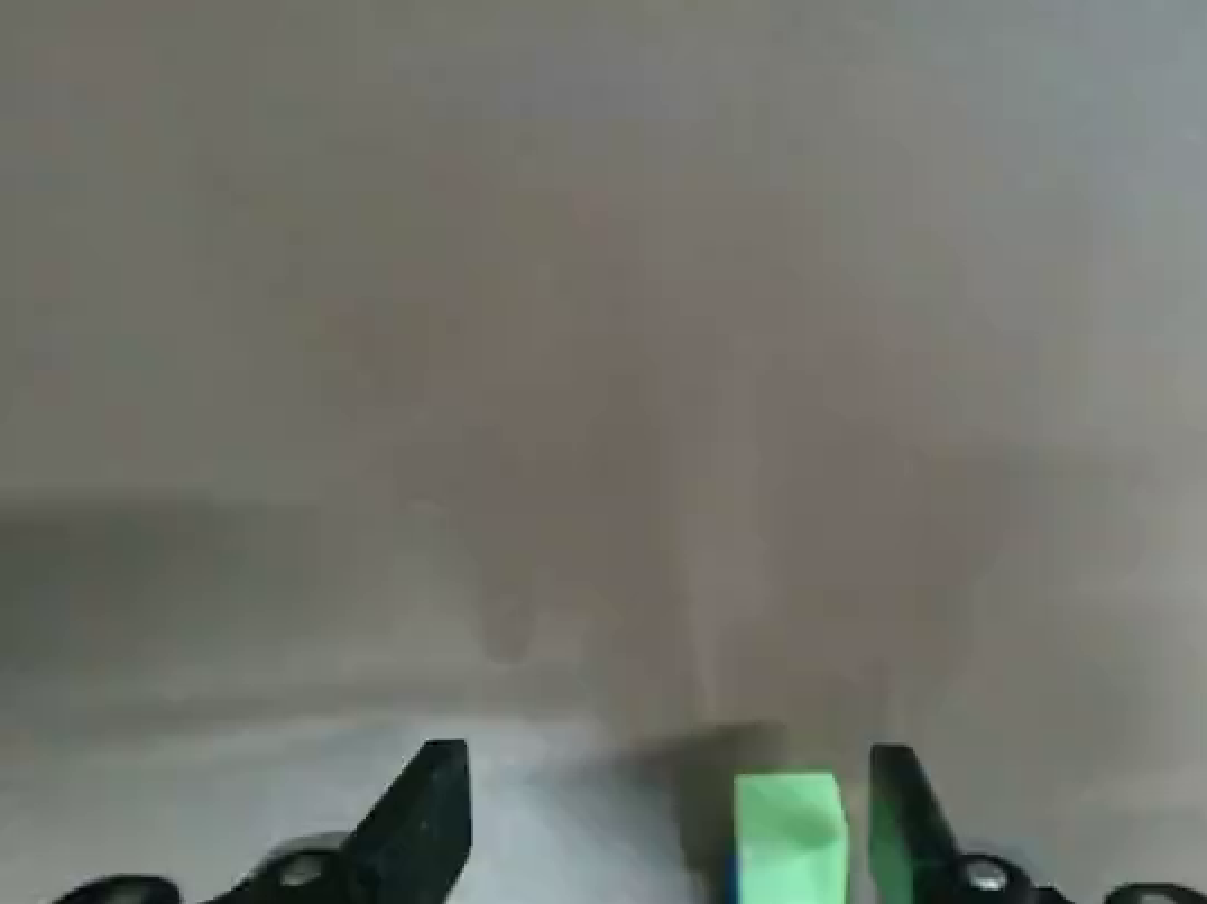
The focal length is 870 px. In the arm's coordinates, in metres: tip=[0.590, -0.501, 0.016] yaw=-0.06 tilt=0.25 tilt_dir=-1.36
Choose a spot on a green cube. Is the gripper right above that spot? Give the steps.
Green cube: at (793, 835)
Where the gripper would land: (673, 721)
Gap right in the picture ≈ 0.019 m
Gap up in the picture ≈ -0.003 m
Picture right, in the arm's axes = (cos(yaw), sin(yaw)) = (cos(-0.06), sin(-0.06)) = (0.998, -0.060)
Picture up, in the arm's axes = (-sin(yaw), cos(yaw)) = (0.060, 0.998)
Move = gap right · picture right + gap up · picture up = 0.019 · (0.998, -0.060) + (-0.003) · (0.060, 0.998) = (0.019, -0.004) m
Target = tip + move = (0.590, -0.501) + (0.019, -0.004) = (0.609, -0.505) m
Length of the move = √(0.019² + (-0.004)²) = 0.019 m
Lined up (within 0.02 m)? 0.019 < 0.02, so yes
